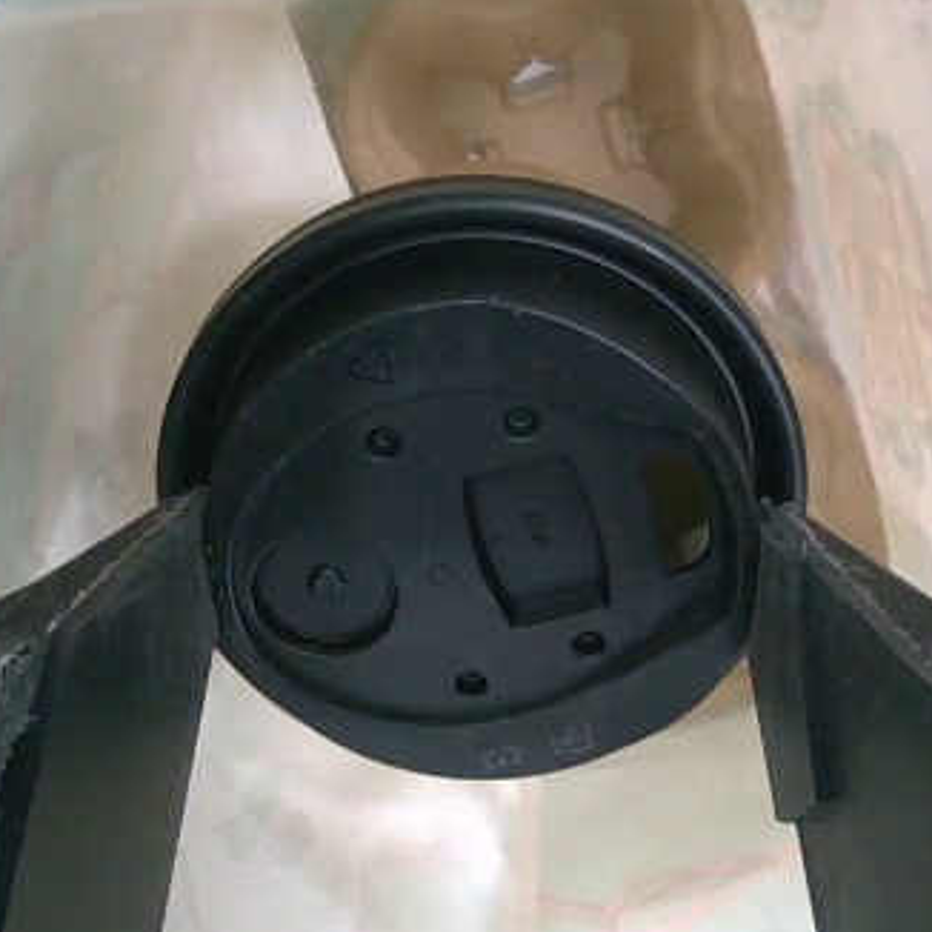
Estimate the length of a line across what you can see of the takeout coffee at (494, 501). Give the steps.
Real size ≈ 8.2 cm
Opposite edges: (375, 196), (594, 758)
Size in the image = √((594 - 375)² + (758 - 196)²) = 603 px
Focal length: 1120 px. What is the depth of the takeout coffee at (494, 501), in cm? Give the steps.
Depth = focal length × real size / size in the image = 1120 × 8.2 / 603 = 15.2 cm
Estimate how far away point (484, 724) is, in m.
0.154
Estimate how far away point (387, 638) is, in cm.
14.9
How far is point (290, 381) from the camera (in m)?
0.134
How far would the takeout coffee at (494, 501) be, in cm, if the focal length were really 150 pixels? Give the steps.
Depth = focal length × real size / size in the image = 150 × 8.2 / 603 = 2.0 cm
